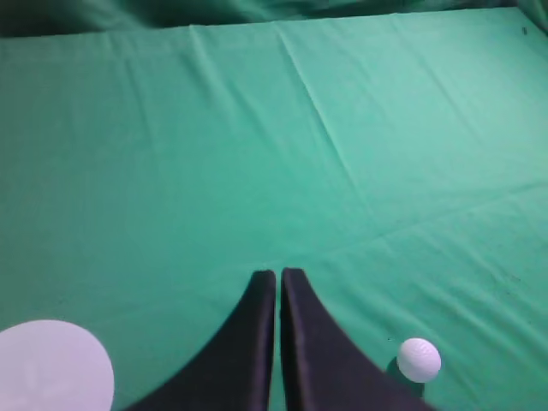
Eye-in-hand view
In the actual world, the point at x=84, y=137 is how far from the white plate near x=54, y=367 (cm)?
=> 24.2cm
Which is the far one, the white plate near x=54, y=367 or the point at x=467, y=163?
=> the point at x=467, y=163
How far back from the lens is the point at x=123, y=51 (cm)?
=> 54.9cm
How far does the point at x=188, y=88 lie from the point of view of this shot (cm)?
=> 54.3cm
